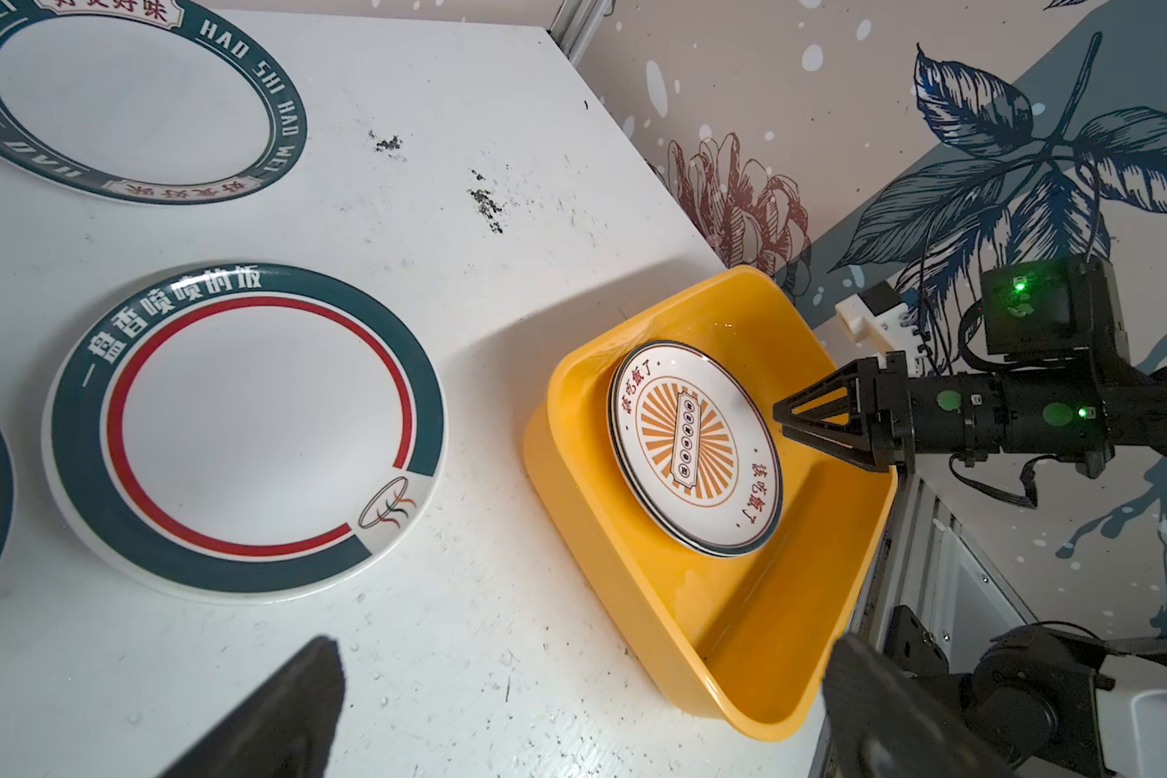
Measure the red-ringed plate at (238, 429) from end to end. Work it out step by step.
Physical size ≈ 17.5 cm
Opposite edges: (240, 599), (244, 262)
Apparent size = √((244 − 240)² + (599 − 262)²) = 337 px
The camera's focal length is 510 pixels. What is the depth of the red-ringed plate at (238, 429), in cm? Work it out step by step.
Distance from the camera = focal length × physical size / apparent size = 510 × 17.5 / 337 = 26.5 cm
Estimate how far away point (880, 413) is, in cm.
37.4
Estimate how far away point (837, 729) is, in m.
0.092
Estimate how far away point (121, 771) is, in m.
0.198
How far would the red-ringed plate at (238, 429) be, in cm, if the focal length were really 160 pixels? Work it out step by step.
Distance from the camera = focal length × physical size / apparent size = 160 × 17.5 / 337 = 8.3 cm
